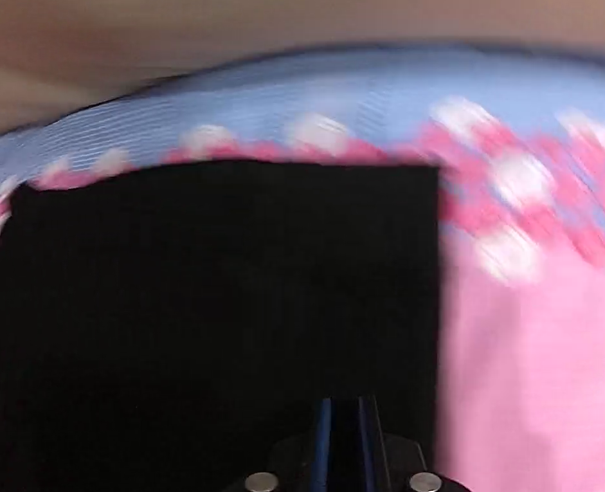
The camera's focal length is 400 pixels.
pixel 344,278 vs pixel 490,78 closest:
Pixel 344,278
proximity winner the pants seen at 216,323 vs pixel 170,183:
The pants seen at 216,323
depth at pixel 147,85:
0.372 meters
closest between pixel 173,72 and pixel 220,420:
Pixel 220,420
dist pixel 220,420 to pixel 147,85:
0.347 meters
